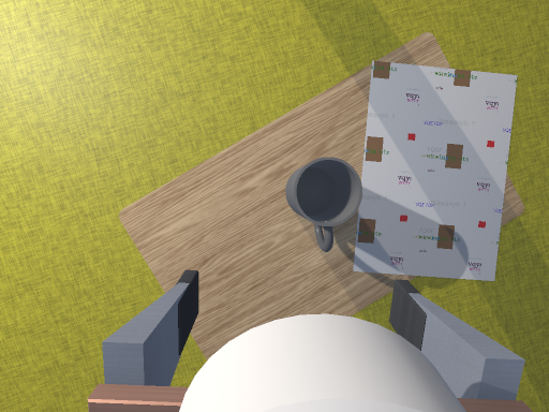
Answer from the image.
Find the real distance, not the image one, between the mug at (325,195) and the point at (109,234). No need to be exact. -> About 304 millimetres.
How much distance separates the camera from the point at (150,68)? No need to be exact. -> About 444 millimetres.
Camera distance of the mug at (325,195)? No need to be exact. -> About 458 millimetres.
distance from the point at (271,274) to the point at (204,355)? No need to be exact. -> About 151 millimetres.
